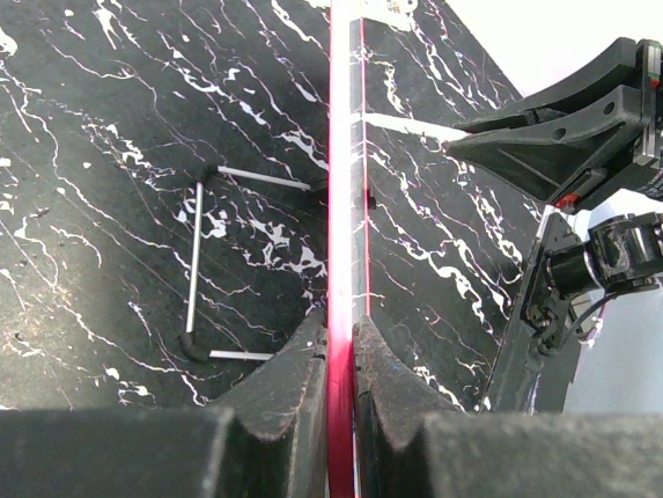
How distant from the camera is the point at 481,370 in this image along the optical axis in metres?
0.521

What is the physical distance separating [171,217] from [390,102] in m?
0.302

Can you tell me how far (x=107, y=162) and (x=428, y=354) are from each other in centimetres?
32.7

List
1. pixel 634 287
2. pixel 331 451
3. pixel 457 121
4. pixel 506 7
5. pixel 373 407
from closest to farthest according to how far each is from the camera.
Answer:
pixel 373 407 < pixel 331 451 < pixel 634 287 < pixel 457 121 < pixel 506 7

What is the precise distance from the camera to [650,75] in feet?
0.877

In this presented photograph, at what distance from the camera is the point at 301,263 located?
1.410 feet

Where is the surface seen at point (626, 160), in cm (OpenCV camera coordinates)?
(16.9, -5.1, 27.9)

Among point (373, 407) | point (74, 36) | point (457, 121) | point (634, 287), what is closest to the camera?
point (373, 407)

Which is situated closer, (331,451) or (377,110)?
(331,451)

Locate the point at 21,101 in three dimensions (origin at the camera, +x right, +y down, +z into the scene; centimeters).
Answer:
(-20.8, -9.9, 34.2)

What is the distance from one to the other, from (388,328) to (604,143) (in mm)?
252

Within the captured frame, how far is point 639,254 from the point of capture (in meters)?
0.525

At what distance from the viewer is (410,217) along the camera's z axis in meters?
0.528

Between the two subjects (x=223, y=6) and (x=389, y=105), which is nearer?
(x=223, y=6)

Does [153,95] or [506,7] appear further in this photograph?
[506,7]

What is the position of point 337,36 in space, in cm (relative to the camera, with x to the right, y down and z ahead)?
(0.2, -6.3, 15.1)

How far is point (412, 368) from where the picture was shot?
1.535 ft

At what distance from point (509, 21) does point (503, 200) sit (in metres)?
0.278

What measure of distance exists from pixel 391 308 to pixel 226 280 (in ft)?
0.550

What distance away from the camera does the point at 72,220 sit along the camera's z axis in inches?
13.25

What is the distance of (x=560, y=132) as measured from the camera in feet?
0.976

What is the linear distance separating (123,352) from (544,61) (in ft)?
2.283

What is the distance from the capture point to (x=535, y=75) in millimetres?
751
